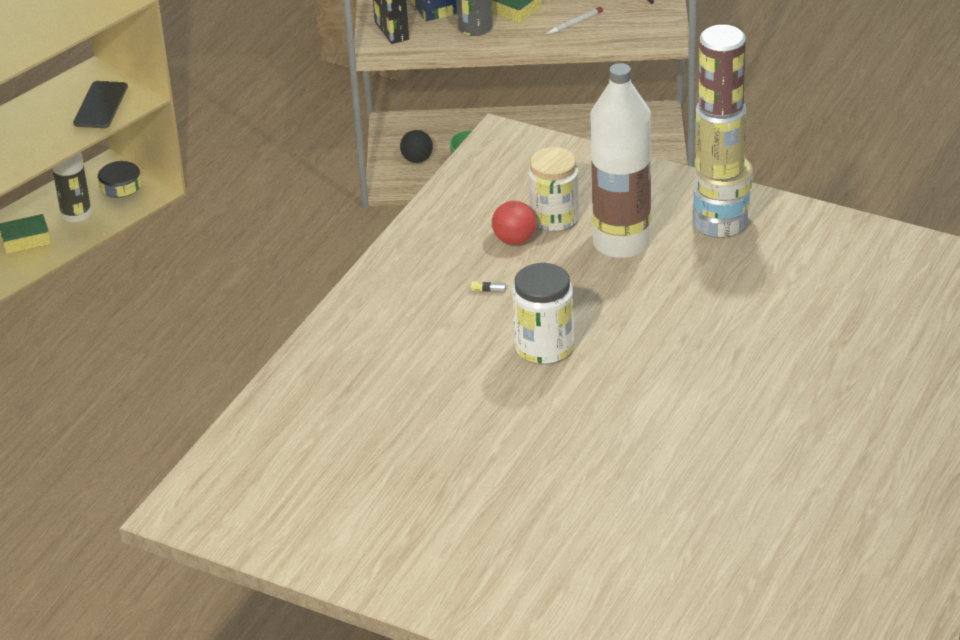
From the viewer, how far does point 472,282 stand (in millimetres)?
3787

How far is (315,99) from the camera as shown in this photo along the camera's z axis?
17.425 feet

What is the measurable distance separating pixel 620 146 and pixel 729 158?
179 mm

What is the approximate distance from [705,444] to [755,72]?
1955 millimetres

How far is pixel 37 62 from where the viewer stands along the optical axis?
15.189ft

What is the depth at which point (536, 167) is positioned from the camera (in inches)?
151.18

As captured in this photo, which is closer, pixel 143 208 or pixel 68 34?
pixel 68 34

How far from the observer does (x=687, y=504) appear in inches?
134.50

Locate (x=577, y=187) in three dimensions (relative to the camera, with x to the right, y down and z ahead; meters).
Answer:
(0.148, -0.202, 3.873)

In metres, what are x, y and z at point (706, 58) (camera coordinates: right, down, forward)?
(0.328, -0.379, 3.686)

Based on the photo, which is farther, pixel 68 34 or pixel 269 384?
pixel 68 34

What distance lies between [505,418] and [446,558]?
0.287 m

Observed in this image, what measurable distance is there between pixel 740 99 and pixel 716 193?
15.8 centimetres

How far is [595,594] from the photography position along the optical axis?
10.803ft

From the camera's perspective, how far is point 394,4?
4805mm

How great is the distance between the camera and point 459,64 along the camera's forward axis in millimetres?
4804

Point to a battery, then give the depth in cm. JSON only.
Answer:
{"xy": [488, 286], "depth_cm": 378.1}

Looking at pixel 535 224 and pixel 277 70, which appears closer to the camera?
pixel 535 224
